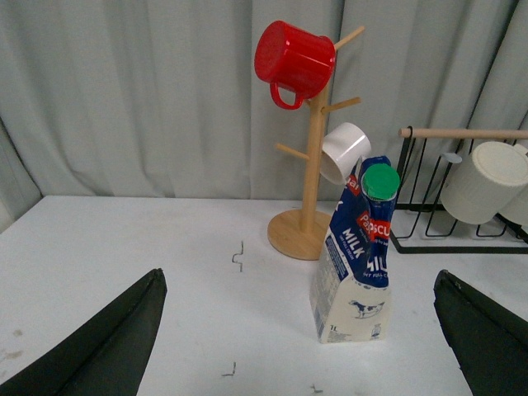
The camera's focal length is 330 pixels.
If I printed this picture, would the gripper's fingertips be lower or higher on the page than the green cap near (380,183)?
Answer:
lower
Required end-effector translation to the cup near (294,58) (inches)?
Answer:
right: 1.0 inches, up: 1.1 inches, forward: 12.2 inches
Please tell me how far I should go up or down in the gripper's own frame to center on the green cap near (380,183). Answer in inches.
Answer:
down: 2.2 inches
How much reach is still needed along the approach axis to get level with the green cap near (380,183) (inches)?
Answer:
6.8 inches
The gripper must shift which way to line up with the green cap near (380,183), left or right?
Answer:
right
